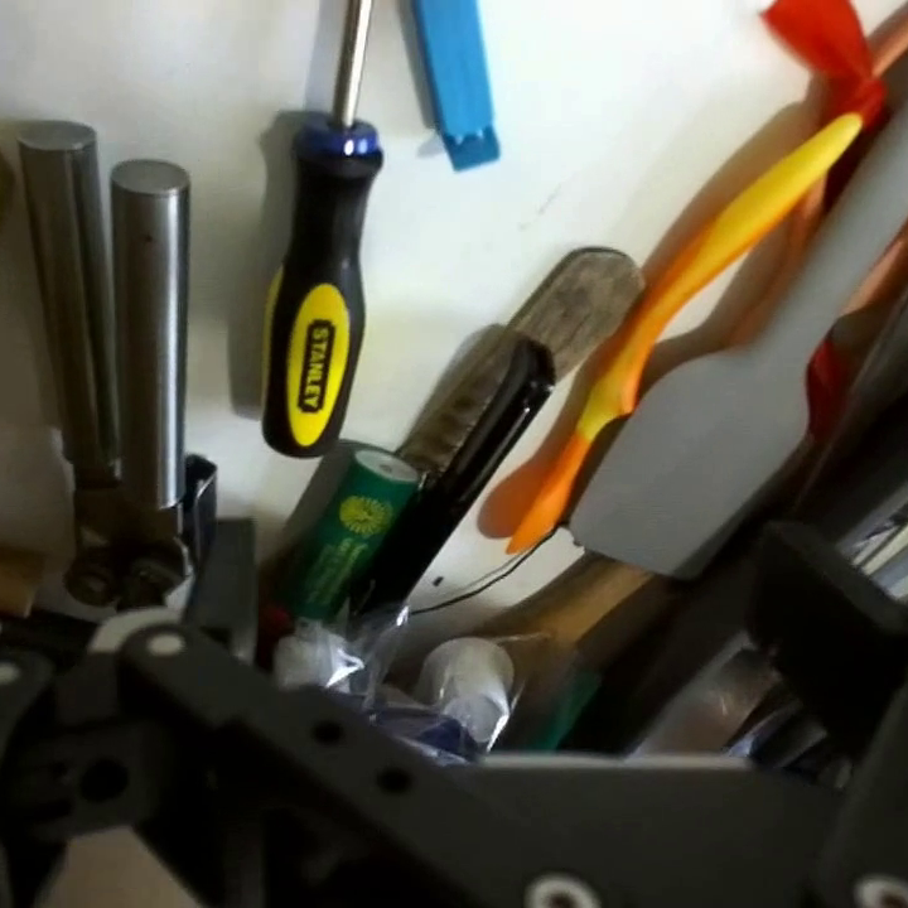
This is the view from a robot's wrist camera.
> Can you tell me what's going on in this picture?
A dark gripper is held over a cluttered white surface scattered with tools and kitchen utensils, including a screwdriver, a spatula and a green tube.
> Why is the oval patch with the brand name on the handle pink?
The oval patch isn't pink, it's yellow.
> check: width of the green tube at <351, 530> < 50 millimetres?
Yes.
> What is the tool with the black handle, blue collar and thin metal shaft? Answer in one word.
Screwdriver
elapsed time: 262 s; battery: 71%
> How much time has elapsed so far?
262 seconds have elapsed.
